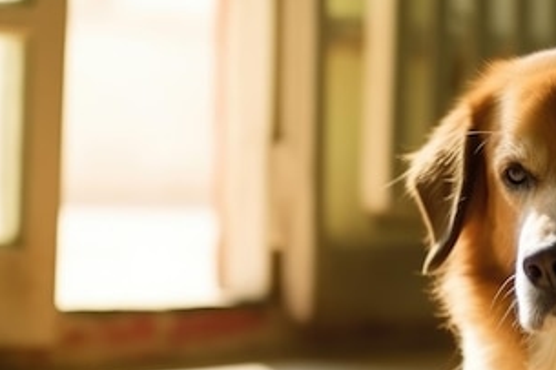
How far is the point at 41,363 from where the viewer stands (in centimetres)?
391

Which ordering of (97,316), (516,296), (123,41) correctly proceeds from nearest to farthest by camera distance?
(516,296) → (97,316) → (123,41)

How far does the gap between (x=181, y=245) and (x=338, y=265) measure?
2.18 meters

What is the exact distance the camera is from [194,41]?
7.98m

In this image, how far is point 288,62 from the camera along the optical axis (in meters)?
4.46

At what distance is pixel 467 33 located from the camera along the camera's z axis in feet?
15.0

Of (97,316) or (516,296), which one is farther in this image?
(97,316)

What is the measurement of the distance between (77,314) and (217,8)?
977 mm

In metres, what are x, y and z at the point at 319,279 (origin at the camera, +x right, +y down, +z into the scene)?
(0.10, 0.22, 4.44)

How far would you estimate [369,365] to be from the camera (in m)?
4.15

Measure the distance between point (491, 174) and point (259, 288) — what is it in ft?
6.96

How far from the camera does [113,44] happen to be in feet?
26.1

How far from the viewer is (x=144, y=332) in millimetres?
4143

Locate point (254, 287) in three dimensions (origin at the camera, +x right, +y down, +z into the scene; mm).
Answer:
(-55, 238, 4483)

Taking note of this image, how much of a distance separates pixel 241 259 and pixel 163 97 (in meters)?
3.61

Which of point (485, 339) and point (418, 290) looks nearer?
point (485, 339)

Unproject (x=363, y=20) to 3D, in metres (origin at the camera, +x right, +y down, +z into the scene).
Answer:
(0.20, -0.39, 4.56)

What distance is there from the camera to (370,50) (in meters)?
4.49

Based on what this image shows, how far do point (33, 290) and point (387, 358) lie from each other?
92 centimetres

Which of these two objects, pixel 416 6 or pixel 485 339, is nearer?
pixel 485 339

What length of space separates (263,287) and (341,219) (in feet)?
0.84

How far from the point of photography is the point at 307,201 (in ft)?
14.5

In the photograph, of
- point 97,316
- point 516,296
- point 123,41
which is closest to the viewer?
point 516,296
